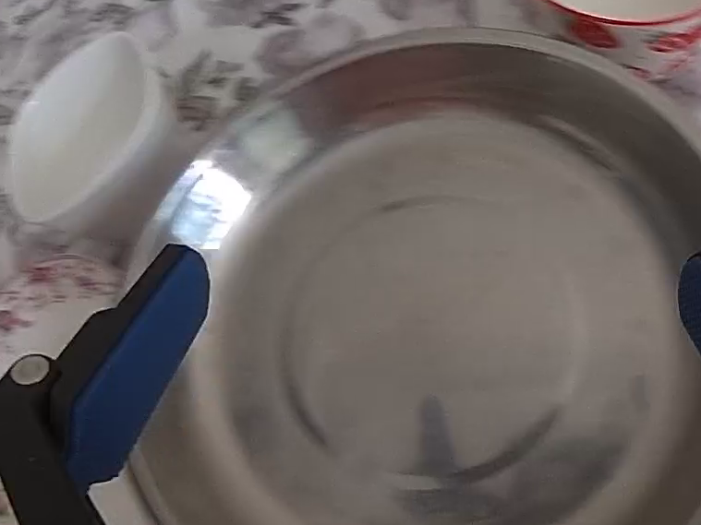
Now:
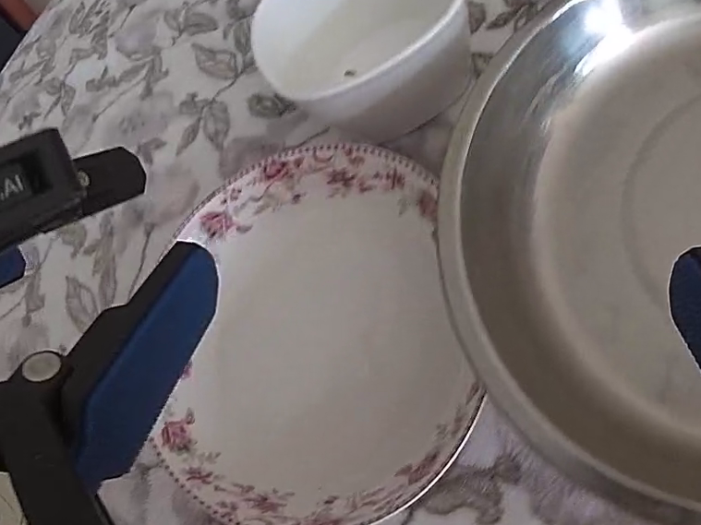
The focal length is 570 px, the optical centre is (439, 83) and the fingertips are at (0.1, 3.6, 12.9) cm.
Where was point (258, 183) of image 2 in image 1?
[29, 285]
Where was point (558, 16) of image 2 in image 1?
[218, 142]
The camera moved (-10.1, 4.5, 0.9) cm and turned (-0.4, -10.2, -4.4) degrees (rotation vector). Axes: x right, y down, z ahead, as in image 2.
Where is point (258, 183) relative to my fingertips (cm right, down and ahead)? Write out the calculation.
In image 1: (29, 285)
Lens distortion: too large to triangulate
Estimated depth ~ 27.3 cm
Right of the camera ~ -9.1 cm
Down from the camera ~ 5.0 cm
From the fingertips = (right, down, depth) - fingertips = (-9.1, 5.0, 27.3) - (0.1, 3.6, 12.9) = (-9.2, 1.4, 14.4) cm
If I closed now, would that point be between the fingertips? no
